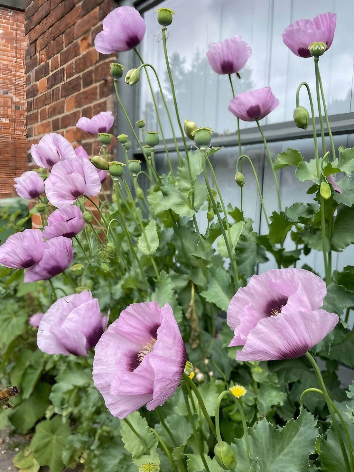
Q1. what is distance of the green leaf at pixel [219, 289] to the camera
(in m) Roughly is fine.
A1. That's 0.63 meters.

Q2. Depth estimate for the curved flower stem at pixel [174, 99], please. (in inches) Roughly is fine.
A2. Roughly 23 inches.

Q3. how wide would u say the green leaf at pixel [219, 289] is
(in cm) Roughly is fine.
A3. Roughly 6 centimeters.

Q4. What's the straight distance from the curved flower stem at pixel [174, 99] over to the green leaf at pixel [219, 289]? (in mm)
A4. Close to 274 millimeters.

